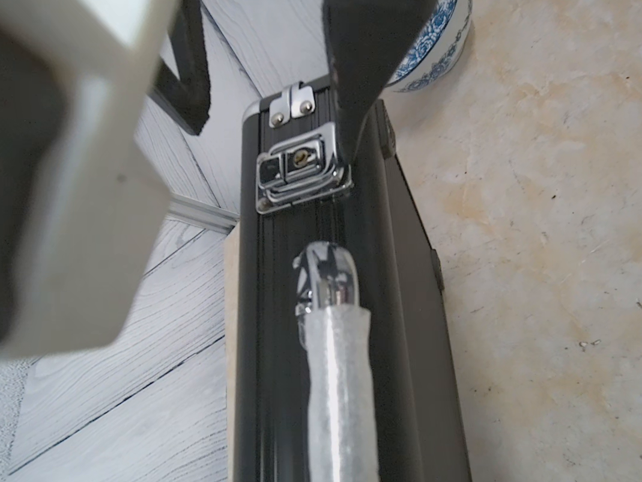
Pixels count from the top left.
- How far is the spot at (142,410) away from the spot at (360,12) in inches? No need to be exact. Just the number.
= 23
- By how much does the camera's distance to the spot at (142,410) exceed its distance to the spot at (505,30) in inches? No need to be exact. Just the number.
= 8
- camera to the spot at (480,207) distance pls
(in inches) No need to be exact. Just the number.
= 12
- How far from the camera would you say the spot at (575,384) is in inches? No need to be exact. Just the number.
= 9
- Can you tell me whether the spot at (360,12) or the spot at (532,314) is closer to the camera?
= spot at (360,12)
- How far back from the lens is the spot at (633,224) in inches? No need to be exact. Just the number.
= 9
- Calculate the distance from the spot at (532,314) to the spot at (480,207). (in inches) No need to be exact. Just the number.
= 3
